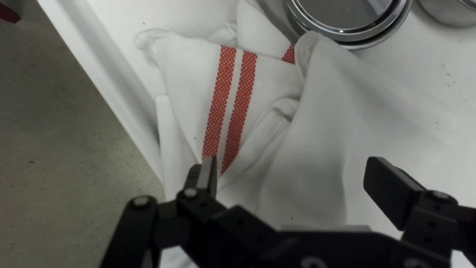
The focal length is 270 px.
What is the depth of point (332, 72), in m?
0.18
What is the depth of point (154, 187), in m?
0.99
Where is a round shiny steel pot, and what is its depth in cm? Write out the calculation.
Pixel: (357, 22)
Opposite edges: (291, 24), (401, 24)
Apparent size = 401 − 291 = 110 px
Real size ≈ 7.8 cm
Distance = focal length × real size / apparent size = 270 × 7.8 / 110 = 19.1 cm
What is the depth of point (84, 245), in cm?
97.9
